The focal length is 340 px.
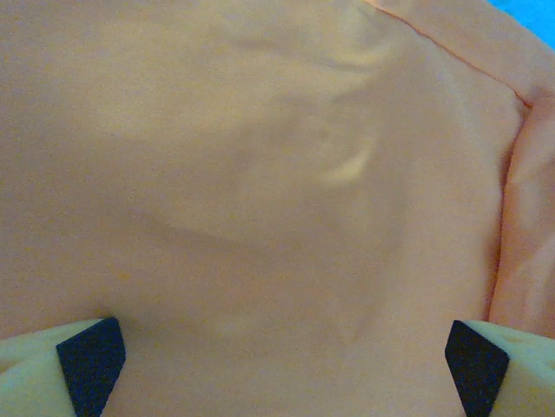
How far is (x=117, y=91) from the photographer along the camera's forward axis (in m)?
0.098

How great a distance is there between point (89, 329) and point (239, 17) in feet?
0.344

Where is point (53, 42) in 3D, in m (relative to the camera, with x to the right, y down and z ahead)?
(-0.062, -0.046, 0.093)

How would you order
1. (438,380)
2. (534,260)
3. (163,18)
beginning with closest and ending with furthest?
(163,18) < (438,380) < (534,260)

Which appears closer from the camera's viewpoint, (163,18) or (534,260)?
(163,18)

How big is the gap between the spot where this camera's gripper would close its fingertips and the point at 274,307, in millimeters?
18

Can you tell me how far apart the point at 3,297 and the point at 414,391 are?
137mm

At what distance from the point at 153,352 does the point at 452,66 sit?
0.166 metres

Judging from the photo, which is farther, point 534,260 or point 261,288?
point 534,260

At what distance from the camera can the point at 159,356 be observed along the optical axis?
0.318 ft

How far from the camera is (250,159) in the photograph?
0.113 meters

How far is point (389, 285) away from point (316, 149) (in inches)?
2.33

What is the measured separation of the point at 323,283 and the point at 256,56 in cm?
8.2

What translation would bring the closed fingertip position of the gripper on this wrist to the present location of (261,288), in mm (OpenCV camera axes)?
(-6, -3, 16)

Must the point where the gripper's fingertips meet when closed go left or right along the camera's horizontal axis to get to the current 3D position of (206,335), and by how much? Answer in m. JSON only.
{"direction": "left", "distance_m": 0.023}

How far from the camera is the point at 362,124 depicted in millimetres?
132

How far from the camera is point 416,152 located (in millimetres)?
142

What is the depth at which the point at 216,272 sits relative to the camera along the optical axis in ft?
0.348

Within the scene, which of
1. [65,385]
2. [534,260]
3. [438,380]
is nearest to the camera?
[65,385]

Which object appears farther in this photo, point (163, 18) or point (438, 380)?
point (438, 380)

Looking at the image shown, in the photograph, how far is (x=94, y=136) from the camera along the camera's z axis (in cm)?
9.5

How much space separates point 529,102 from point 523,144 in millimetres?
24

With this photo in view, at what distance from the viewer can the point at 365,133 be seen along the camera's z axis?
13.2 cm

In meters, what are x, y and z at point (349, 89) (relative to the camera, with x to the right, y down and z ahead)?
(0.027, -0.045, 0.130)

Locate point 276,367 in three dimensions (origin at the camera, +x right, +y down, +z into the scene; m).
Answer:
(0.000, 0.052, 0.112)

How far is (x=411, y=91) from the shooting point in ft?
0.469

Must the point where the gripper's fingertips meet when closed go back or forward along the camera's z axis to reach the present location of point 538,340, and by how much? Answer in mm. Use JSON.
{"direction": "back", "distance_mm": 19}
